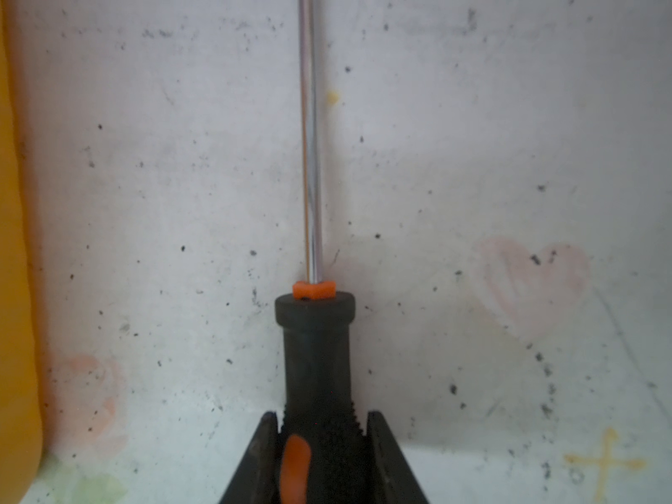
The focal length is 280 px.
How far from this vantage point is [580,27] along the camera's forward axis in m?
0.091

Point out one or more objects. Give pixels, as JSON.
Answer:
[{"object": "screwdriver", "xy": [316, 349]}]

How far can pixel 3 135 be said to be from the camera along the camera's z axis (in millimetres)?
90

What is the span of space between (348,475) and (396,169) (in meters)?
0.083

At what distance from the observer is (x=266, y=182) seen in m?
0.098

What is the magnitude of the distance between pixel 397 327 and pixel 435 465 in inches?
2.02

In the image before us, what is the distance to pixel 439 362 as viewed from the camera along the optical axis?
0.330ft

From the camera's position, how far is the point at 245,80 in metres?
0.095

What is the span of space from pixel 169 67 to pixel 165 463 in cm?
13.9

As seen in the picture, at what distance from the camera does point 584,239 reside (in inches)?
3.75

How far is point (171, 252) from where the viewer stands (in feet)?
0.329

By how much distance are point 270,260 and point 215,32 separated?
0.239ft

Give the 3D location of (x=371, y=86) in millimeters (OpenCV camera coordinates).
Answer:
(11, -50, 94)

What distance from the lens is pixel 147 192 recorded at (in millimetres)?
99

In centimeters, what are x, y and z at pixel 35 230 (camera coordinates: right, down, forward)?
(-11.3, -0.8, 10.1)
